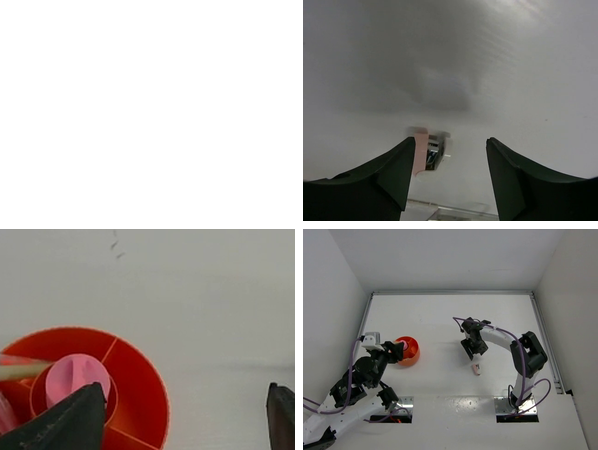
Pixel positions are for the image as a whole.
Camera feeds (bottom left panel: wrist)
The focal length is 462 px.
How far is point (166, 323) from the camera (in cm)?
52.1
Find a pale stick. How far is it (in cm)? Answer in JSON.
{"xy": [13, 368], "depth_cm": 33.9}
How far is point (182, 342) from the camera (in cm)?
51.4
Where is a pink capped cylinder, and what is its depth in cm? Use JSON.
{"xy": [75, 375], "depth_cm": 28.9}
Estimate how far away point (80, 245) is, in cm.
54.8
